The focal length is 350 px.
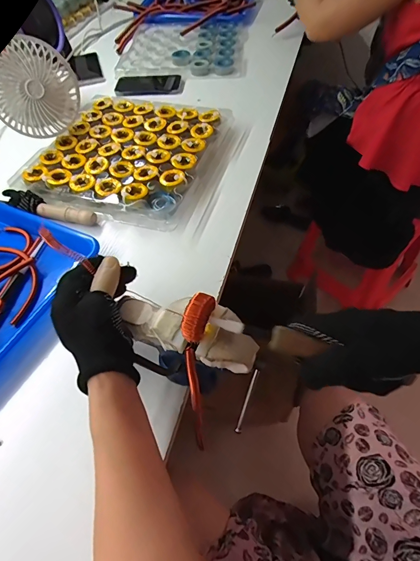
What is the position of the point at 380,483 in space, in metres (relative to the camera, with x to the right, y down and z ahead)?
(0.233, 0.278, 0.474)

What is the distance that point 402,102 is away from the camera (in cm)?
78.5

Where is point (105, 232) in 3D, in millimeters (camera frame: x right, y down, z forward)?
(-163, -74, 540)

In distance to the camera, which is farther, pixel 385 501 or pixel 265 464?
pixel 265 464

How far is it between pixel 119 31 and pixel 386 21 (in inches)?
27.36

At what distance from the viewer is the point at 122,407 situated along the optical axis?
11.48 inches

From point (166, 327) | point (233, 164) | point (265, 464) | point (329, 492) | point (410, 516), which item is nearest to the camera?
point (166, 327)

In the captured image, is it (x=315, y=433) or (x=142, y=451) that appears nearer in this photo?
(x=142, y=451)

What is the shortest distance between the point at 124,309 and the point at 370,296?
1.14 meters

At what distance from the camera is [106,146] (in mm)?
594

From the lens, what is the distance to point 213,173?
57.9cm

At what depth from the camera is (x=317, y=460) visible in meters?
0.55

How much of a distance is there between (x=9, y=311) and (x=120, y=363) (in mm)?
226

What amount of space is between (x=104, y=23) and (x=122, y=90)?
0.41 meters

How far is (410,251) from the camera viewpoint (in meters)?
1.24

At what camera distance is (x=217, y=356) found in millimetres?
303

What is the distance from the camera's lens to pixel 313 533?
1.842 feet

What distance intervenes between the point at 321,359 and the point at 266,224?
1.15m

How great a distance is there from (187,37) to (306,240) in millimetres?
790

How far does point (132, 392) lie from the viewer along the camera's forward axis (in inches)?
12.10

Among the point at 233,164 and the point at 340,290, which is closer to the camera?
the point at 233,164

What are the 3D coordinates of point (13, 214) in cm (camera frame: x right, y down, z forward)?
(-30.2, -10.1, 53.1)

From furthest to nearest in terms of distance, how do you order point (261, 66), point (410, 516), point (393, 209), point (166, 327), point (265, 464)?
point (265, 464)
point (393, 209)
point (261, 66)
point (410, 516)
point (166, 327)
